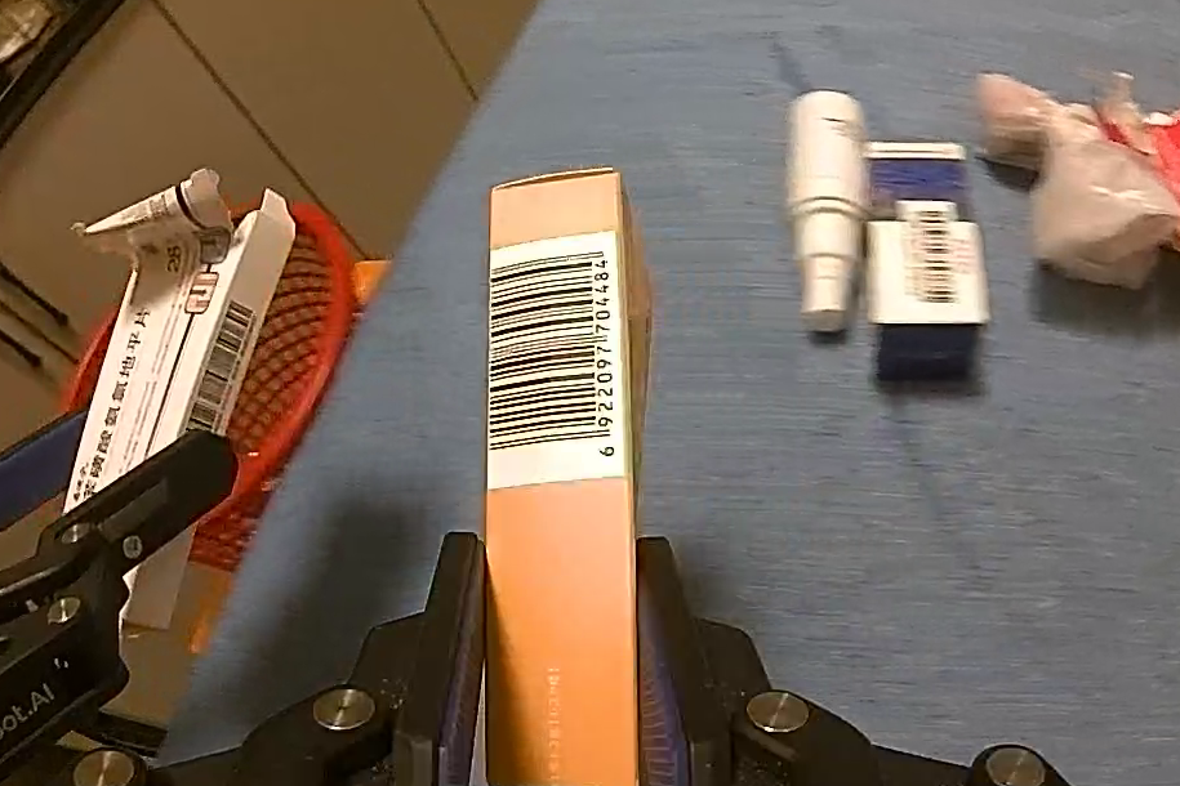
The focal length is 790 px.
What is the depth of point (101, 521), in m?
0.150
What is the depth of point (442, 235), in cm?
35.8
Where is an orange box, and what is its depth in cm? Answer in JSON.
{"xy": [571, 297], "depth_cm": 12.9}
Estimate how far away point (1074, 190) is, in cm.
21.0
